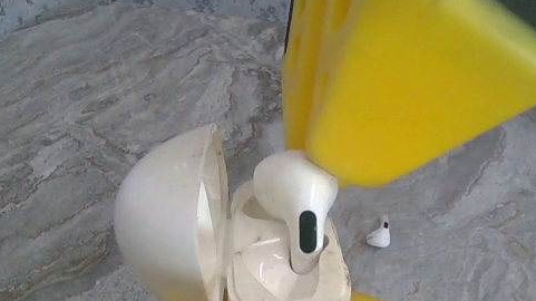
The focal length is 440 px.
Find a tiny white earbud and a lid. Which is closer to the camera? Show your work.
Tiny white earbud: at (380, 238), depth ≈ 30.9 cm
Lid: at (172, 198), depth ≈ 6.9 cm
Depths: 6.9 < 30.9
Closer to the camera: lid
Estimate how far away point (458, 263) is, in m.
0.30
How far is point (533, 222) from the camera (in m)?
0.34
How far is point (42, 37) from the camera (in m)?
0.58
